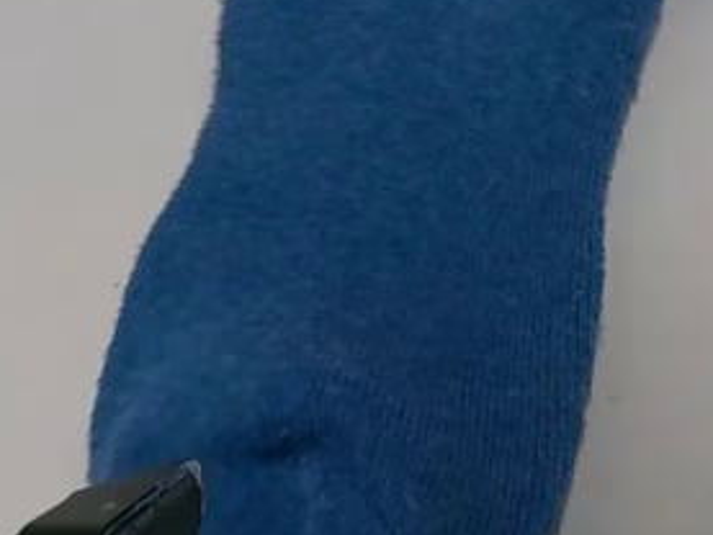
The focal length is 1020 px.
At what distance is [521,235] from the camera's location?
14.7 cm

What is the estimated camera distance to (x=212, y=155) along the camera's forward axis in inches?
7.21

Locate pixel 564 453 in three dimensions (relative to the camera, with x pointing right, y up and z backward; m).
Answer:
(0.026, -0.023, -0.126)

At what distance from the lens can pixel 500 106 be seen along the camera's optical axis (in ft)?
0.545

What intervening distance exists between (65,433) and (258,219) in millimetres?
46

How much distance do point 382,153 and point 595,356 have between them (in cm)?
5.1

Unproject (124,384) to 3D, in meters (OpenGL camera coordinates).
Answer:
(-0.035, -0.017, -0.154)

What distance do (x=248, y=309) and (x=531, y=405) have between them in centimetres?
4.5

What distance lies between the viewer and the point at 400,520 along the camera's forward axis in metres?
0.122

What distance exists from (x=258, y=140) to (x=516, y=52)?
0.046 metres

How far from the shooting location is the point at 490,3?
184 millimetres

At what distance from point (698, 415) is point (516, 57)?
7.2 centimetres

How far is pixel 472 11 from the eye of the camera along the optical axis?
184 mm

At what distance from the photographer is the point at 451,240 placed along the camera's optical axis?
0.491 feet

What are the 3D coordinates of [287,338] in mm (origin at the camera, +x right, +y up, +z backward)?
(-10, -10, -142)

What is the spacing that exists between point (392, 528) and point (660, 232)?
0.193 ft

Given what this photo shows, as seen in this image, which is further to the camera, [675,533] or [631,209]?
[631,209]

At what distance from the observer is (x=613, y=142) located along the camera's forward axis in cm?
15.8

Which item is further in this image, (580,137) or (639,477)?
(580,137)

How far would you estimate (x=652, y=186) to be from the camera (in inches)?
6.02
